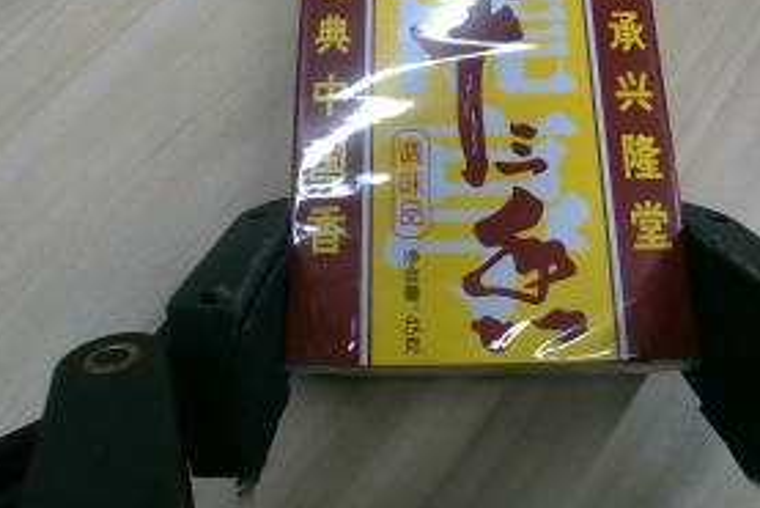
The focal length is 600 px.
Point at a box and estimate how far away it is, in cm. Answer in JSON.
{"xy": [489, 251], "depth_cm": 8.2}
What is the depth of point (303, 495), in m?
0.102
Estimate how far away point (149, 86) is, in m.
0.121
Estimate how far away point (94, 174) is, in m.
0.116
